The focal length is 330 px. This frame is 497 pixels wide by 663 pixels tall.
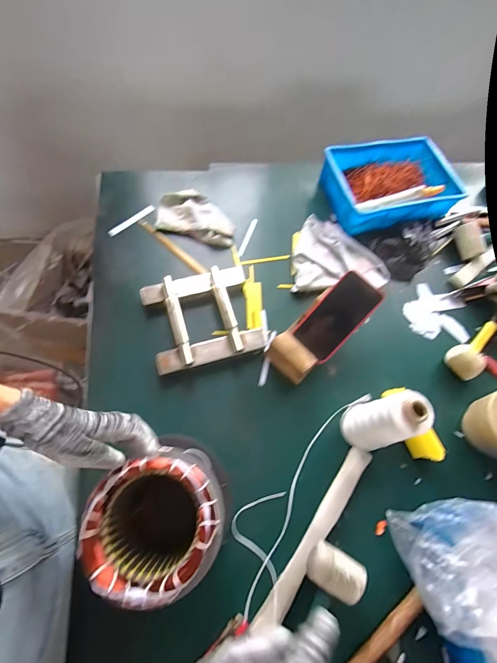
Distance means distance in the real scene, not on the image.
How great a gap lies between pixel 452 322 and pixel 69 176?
1.545m

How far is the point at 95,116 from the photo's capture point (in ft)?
4.062

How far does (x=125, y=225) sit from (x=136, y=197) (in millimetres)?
78

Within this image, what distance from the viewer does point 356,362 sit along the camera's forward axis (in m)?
0.632

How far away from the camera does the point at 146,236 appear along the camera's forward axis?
2.282 feet

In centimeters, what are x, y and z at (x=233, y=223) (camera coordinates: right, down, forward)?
(-3.3, -23.9, 72.7)

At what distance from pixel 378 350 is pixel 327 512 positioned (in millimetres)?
312

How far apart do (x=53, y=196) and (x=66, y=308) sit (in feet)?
2.242

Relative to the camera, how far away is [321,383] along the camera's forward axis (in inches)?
23.67

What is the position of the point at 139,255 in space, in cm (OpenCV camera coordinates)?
(-22.6, -15.8, 67.8)

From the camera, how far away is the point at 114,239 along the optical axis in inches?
27.10

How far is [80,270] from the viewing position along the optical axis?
3.971 ft

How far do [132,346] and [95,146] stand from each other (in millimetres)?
1139

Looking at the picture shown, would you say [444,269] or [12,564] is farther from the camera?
[444,269]

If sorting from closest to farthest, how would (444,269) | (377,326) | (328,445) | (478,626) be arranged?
(478,626)
(328,445)
(377,326)
(444,269)

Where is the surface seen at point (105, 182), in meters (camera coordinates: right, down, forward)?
(-0.318, -0.332, 0.727)

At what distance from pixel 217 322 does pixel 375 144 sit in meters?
0.579

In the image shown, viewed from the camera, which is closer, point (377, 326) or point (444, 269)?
point (377, 326)

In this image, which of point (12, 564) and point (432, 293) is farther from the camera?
point (432, 293)

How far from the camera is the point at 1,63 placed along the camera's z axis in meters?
1.078

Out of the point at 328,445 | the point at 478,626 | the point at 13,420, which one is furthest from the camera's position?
the point at 328,445

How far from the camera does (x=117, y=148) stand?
4.405ft

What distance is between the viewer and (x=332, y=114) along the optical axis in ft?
4.533
